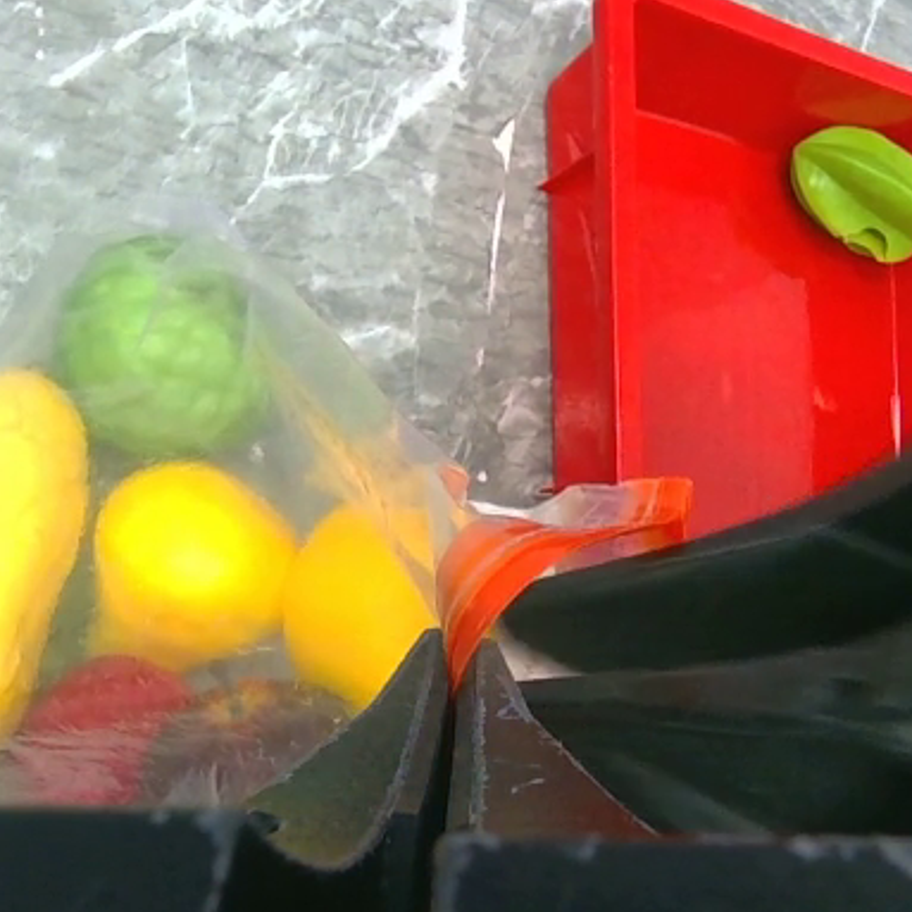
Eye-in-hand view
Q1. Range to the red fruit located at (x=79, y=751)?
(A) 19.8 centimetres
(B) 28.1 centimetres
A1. B

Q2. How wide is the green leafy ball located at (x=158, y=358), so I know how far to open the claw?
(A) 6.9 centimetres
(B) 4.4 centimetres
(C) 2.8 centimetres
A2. A

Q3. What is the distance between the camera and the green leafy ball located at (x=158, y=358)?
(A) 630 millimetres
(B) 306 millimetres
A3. B

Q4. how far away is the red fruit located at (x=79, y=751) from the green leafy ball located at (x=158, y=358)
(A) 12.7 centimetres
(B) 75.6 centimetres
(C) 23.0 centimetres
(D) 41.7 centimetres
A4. A

